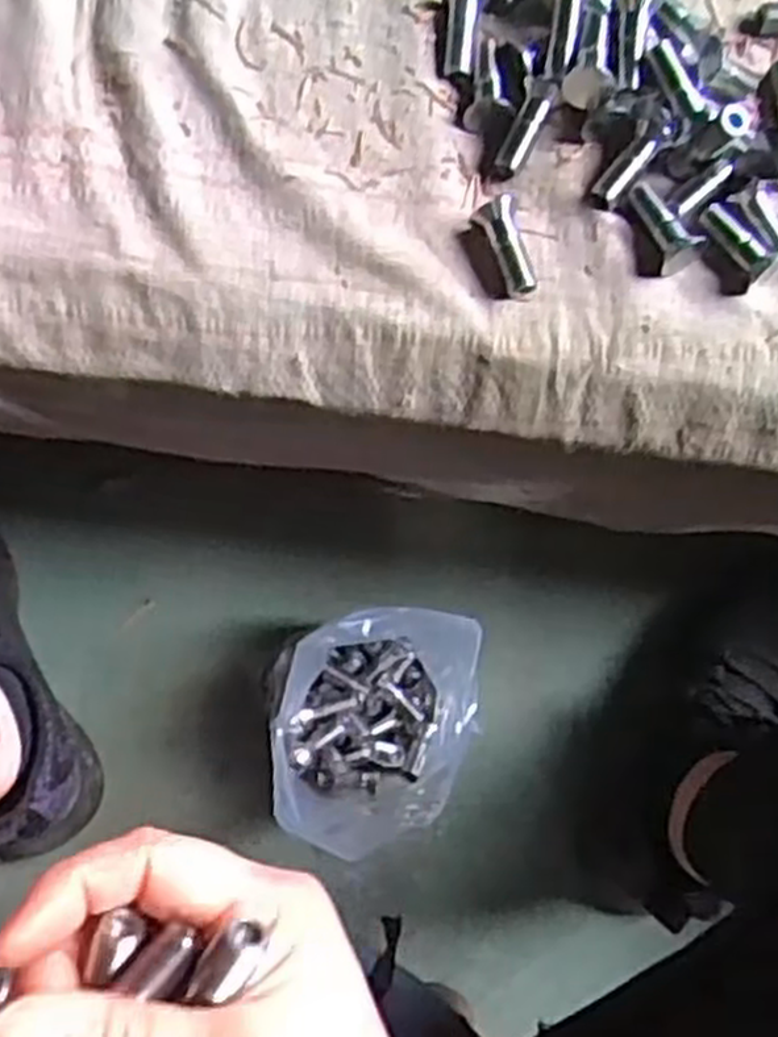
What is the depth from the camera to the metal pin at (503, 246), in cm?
38.4
